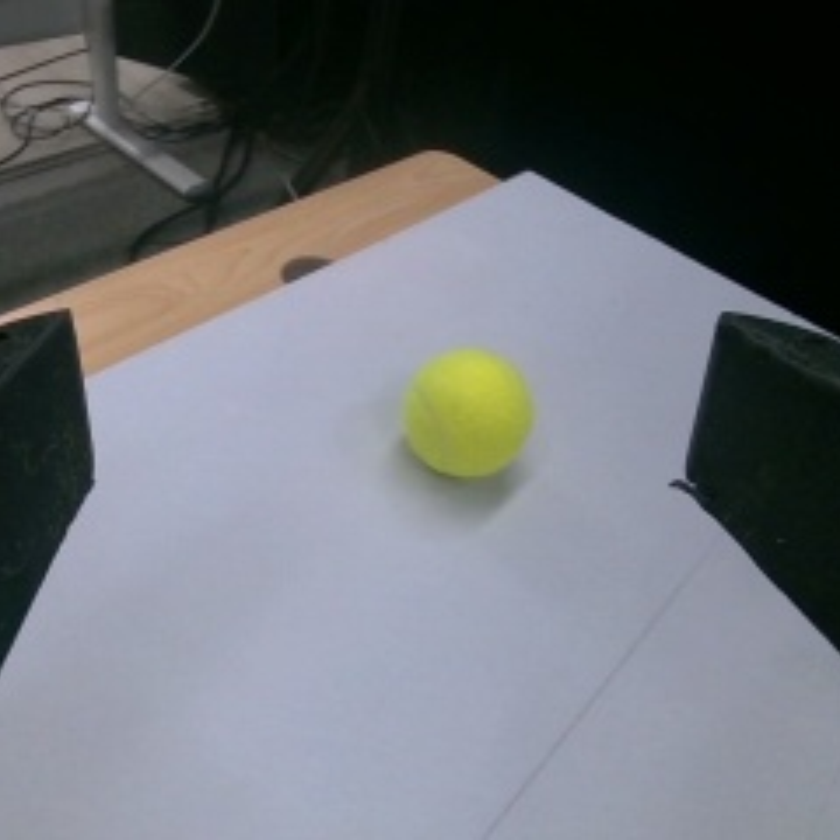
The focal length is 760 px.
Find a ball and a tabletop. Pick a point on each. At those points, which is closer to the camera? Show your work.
Ball: pixel (467, 411), depth ≈ 36.9 cm
Tabletop: pixel (337, 666), depth ≈ 32.4 cm
Compare the depths: 32.4 < 36.9
Closer: tabletop
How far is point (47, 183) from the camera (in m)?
1.820
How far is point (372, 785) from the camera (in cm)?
29.1
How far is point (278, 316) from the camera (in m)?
0.487
